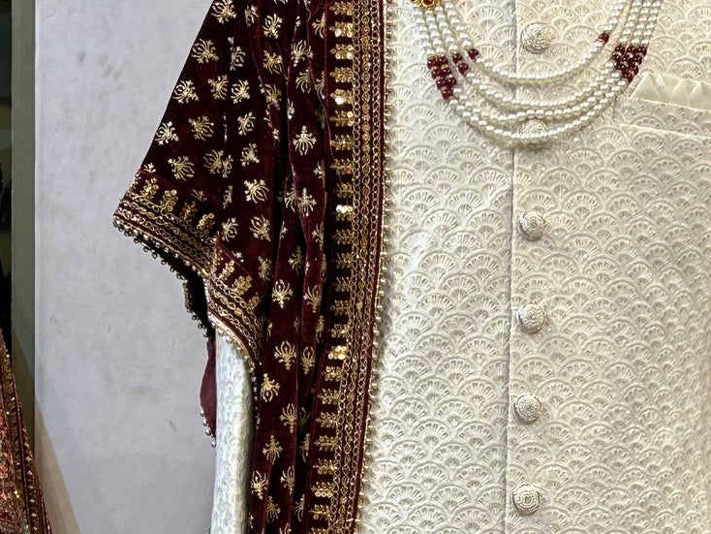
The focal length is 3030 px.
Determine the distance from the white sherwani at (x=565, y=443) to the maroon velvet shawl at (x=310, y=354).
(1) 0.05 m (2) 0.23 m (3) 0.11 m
(2) 0.23 m

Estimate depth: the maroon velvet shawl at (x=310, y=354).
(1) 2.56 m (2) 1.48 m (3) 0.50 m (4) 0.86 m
(1) 2.56 m

